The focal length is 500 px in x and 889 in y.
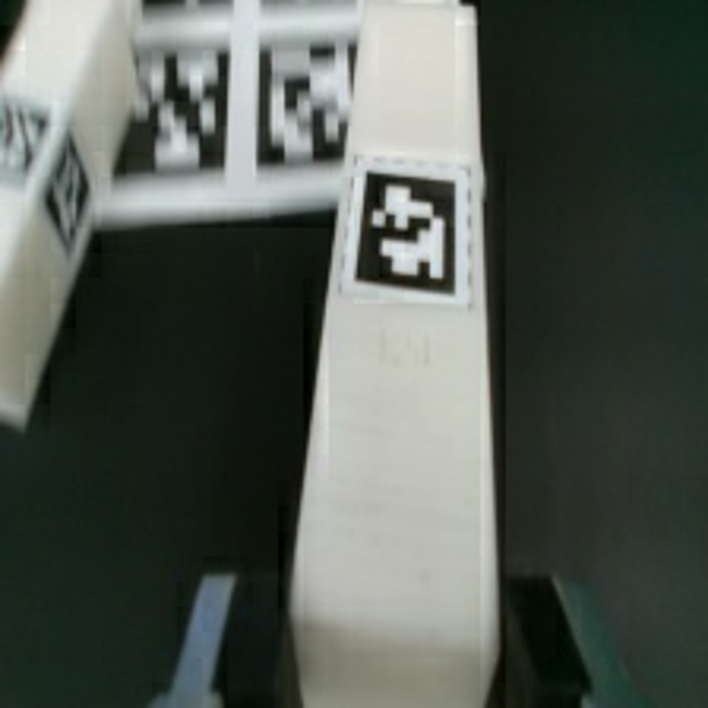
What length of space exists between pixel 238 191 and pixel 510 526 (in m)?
0.130

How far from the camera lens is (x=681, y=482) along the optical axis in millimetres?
174

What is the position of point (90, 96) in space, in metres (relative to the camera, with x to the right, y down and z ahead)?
(-0.102, -0.054, 0.191)

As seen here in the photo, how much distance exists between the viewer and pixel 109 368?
0.603 ft

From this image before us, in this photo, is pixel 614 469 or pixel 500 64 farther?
pixel 500 64

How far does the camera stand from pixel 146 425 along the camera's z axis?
177 millimetres

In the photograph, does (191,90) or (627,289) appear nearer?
(627,289)

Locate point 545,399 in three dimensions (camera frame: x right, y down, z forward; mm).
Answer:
(68, 11, 183)

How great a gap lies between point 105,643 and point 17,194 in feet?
0.296

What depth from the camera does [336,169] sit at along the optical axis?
0.698ft

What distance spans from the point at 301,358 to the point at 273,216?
0.040m

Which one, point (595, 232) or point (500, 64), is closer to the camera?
point (595, 232)

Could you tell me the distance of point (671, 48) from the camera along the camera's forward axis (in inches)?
9.39

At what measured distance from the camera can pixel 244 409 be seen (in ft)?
0.590

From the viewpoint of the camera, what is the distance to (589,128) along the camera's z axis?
22.2 cm

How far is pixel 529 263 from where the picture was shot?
200mm

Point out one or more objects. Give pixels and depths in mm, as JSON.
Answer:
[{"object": "marker board", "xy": [238, 96], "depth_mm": 224}, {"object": "loose leg", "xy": [48, 222], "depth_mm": 178}]

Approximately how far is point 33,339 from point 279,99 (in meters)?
0.111
